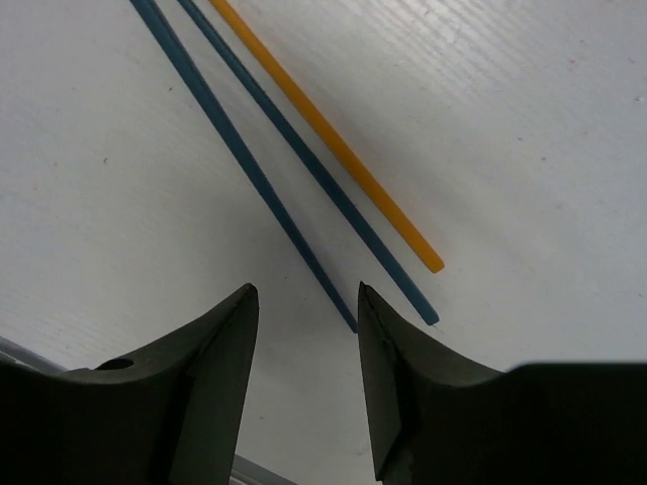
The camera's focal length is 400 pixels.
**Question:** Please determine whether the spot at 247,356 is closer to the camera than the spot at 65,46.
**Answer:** Yes.

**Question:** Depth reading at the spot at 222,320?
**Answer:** About 104 mm.

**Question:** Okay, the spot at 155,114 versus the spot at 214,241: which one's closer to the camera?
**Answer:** The spot at 155,114.

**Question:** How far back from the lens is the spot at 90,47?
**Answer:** About 152 mm.

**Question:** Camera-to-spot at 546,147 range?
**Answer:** About 160 mm.

